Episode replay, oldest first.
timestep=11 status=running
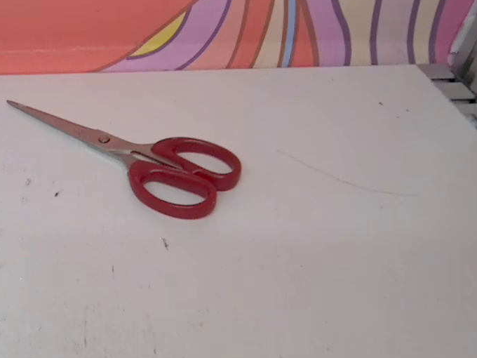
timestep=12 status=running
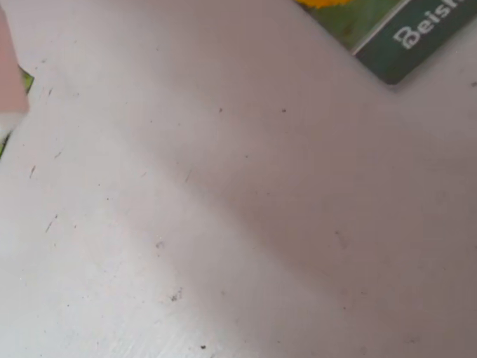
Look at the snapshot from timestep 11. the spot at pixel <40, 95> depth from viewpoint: 13.8 inches
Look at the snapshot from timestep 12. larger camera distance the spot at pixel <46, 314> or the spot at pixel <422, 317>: The spot at pixel <46, 314>
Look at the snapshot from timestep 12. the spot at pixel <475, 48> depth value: 8.9 inches
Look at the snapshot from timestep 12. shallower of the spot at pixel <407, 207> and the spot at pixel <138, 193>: The spot at pixel <407, 207>
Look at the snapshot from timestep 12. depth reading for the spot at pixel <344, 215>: 9.1 inches
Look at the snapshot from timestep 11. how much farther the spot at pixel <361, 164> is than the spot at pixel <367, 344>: 4.2 inches
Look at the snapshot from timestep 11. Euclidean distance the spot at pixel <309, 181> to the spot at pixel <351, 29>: 7.5 inches
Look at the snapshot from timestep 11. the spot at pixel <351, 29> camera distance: 18.1 inches
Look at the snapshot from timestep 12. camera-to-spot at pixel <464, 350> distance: 7.8 inches
